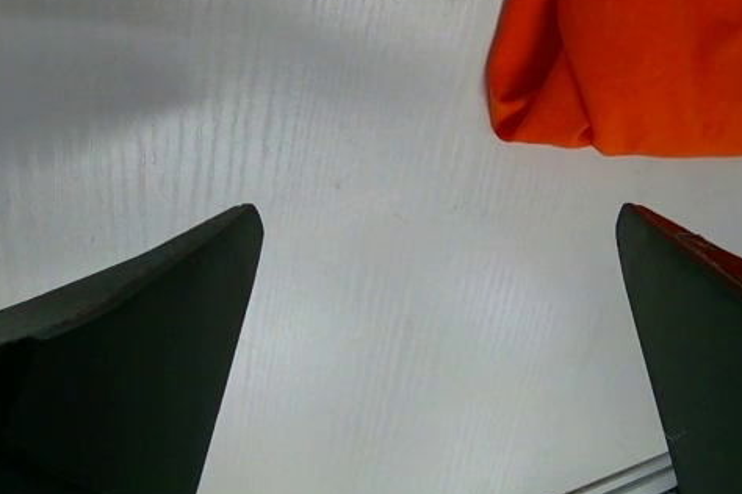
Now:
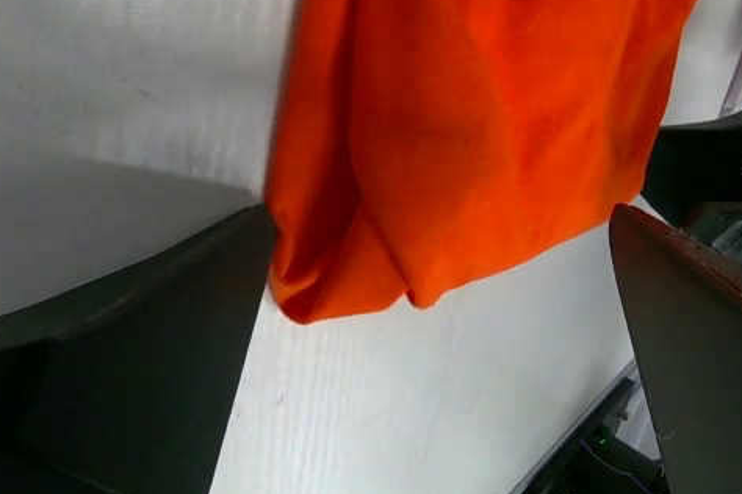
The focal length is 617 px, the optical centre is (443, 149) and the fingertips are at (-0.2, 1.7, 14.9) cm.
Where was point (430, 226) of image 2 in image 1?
[611, 73]
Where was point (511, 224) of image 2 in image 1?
[682, 102]
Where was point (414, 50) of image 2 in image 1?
out of view
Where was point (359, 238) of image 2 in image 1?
[557, 79]
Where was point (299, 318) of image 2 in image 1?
[505, 136]
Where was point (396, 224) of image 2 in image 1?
[585, 66]
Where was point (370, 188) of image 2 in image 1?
[568, 36]
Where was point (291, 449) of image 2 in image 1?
[486, 263]
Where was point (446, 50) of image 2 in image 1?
out of view
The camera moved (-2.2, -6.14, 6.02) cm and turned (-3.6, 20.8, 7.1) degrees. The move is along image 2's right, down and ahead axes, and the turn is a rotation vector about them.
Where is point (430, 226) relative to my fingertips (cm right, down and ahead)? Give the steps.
In image 1: (611, 73)
Lens distortion: small
Corrected for the turn = (611, 73) rotated by (3.6, -20.8, -7.1) degrees = (371, 30)
Parallax in y = 30 − 226 = -196 px
Pixels from centre = 30 − 149 = -119 px
Depth = (focal length × move down − pixels from centre × move ahead) / parallax = (617 × (-6.14) − (-119) × 6.02) / (-196) = (-3788.38 − (-716.38)) / (-196) = -3072 / (-196) = 15.7 cm
Right of the camera = (x − centre x) × depth / focal length = (430 − 443) × 15.7 / 617 = -0.3 cm
Down from the camera = (y − centre y) × depth / focal length = (226 − 149) × 15.7 / 617 = 2.0 cm
Offset = (right, down, depth) − fingertips = (-0.3, 2.0, 15.7) − (-0.2, 1.7, 14.9) = (-0.1, 0.3, 0.8) cm
If I closed now, would that point be between the fingertips? yes
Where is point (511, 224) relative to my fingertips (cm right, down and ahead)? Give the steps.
In image 1: (682, 102)
Lens distortion: small
Corrected for the turn = (682, 102) rotated by (3.6, -20.8, -7.1) degrees = (439, 53)
Parallax in y = 53 − 224 = -171 px
Pixels from centre = 53 − 149 = -96 px
Depth = (focal length × move down − pixels from centre × move ahead) / parallax = (617 × (-6.14) − (-96) × 6.02) / (-171) = (-3788.38 − (-577.92)) / (-171) = -3210.46 / (-171) = 18.8 cm
Right of the camera = (x − centre x) × depth / focal length = (511 − 443) × 18.8 / 617 = 2.1 cm
Down from the camera = (y − centre y) × depth / focal length = (224 − 149) × 18.8 / 617 = 2.3 cm
Offset = (right, down, depth) − fingertips = (2.1, 2.3, 18.8) − (-0.2, 1.7, 14.9) = (2.3, 0.6, 3.9) cm
If I closed now, would that point be between the fingertips? no
